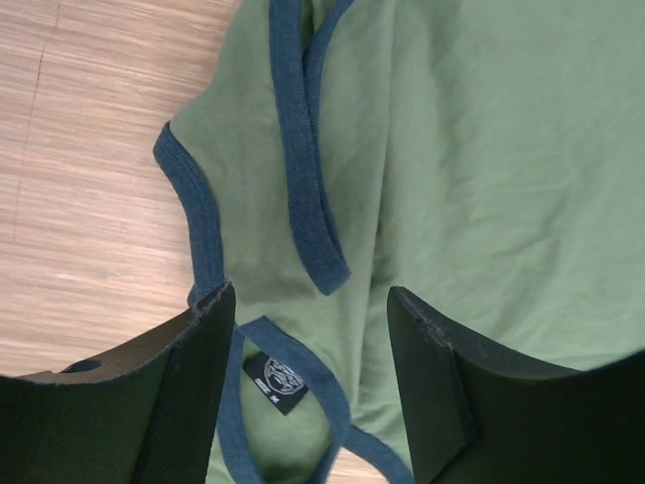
gripper approach distance the cloth near (441, 148): 10.0 centimetres
the cloth near (441, 148) lateral side relative to the gripper: right
fingertip-to-label near (276, 380) lateral offset: 2.5 centimetres left
end effector to the label near (276, 380) axial: 0.9 centimetres
